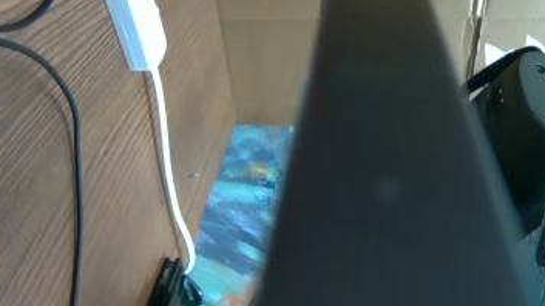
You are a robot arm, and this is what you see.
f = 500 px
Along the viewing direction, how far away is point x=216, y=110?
About 848 mm.
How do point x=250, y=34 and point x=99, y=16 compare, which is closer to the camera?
Point x=99, y=16.
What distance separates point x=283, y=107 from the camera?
About 954 mm.
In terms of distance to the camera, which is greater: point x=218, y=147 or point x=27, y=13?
Point x=218, y=147.
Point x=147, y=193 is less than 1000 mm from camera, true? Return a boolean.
True
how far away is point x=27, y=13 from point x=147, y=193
About 250 mm.
